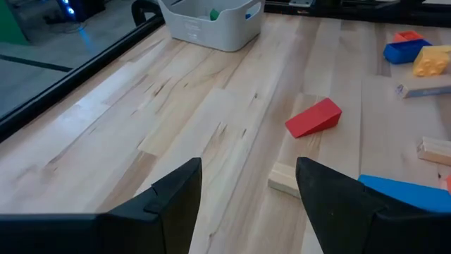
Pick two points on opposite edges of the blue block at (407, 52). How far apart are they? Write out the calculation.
True span ≈ 3.5 cm
Edge pixels: (406, 41), (409, 62)
Span in pixels = √((409 − 406)² + (62 − 41)²) = 21 px
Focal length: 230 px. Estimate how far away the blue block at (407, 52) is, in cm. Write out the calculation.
Distance = focal length × true span / span in pixels = 230 × 3.5 / 21 = 38.3 cm
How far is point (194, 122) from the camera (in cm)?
31.5
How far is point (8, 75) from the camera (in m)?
2.063
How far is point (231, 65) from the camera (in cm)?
41.0
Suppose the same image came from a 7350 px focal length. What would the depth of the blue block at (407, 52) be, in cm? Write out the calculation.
Distance = focal length × true span / span in pixels = 7350 × 3.5 / 21 = 1225.0 cm
